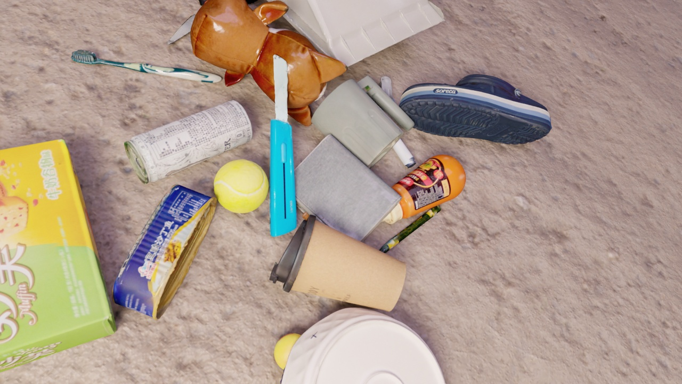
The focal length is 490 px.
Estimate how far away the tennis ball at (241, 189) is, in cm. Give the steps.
Edge pixels: (213, 186), (269, 186)
Real size across the line of sight ≈ 6.8 cm
Size in the image = 269 - 213 = 56 px
Distance = focal length × real size / size in the image = 490 × 6.8 / 56 = 59.5 cm
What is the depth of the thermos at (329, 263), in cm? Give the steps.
Edge pixels: (286, 248), (395, 305)
Real size across the line of sight ≈ 14.3 cm
Size in the image = √((395 - 286)² + (305 - 248)²) = 123 px
Distance = focal length × real size / size in the image = 490 × 14.3 / 123 = 57.0 cm
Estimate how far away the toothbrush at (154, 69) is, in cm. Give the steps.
Edge pixels: (71, 54), (220, 81)
Real size across the line of sight ≈ 20.4 cm
Size in the image = √((220 - 71)² + (81 - 54)²) = 151 px
Distance = focal length × real size / size in the image = 490 × 20.4 / 151 = 66.2 cm
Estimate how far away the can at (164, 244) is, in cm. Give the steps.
Edge pixels: (194, 190), (135, 310)
Real size across the line of sight ≈ 14.6 cm
Size in the image = √((194 - 135)² + (310 - 190)²) = 134 px
Distance = focal length × real size / size in the image = 490 × 14.6 / 134 = 53.4 cm
